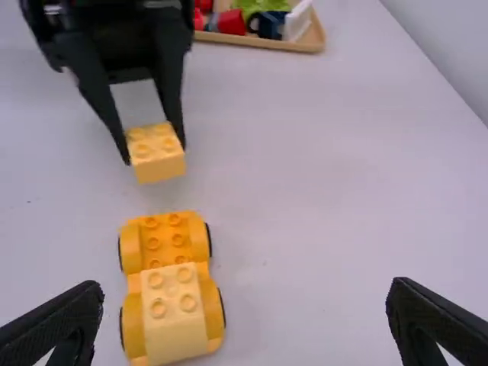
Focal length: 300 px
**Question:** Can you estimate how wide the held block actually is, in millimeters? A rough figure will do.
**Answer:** 31 mm

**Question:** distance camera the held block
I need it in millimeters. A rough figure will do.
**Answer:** 183 mm

